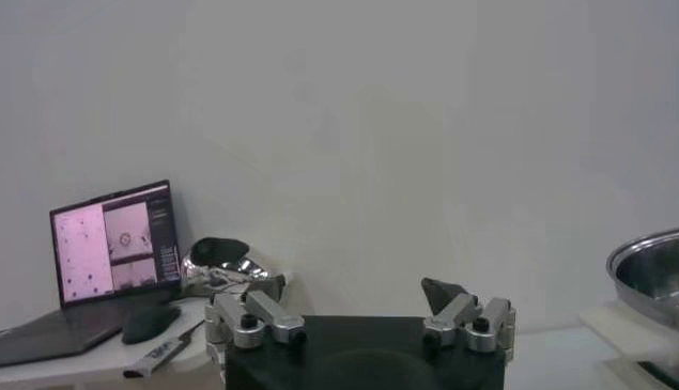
Now find how far the spot at pixel (394, 262) is from the spot at pixel (591, 156). (in cm) Just the number.
40.0
Need depth of the spot at pixel (248, 254) from the camera. (in cm) Just the number.
71.9
depth from camera for the spot at pixel (394, 262)
(in cm) Just the number.
70.1
Distance of the spot at pixel (248, 254) relative to the spot at pixel (122, 110) (cm)? Just the number.
46.1
